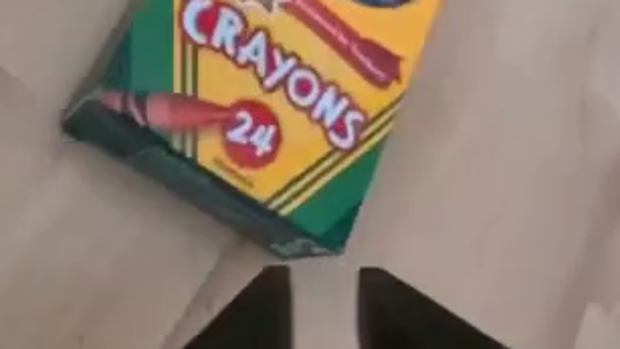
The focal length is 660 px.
The surface at (459,3) appears at a camera distance of 24.0cm.
The distance between the lens and the surface at (190,347) is 7.5cm.
Comparing how far the surface at (215,192) and the surface at (305,289) are from the camera, the nearer is the surface at (215,192).
In camera coordinates, the surface at (584,83) has a depth of 27.7cm.
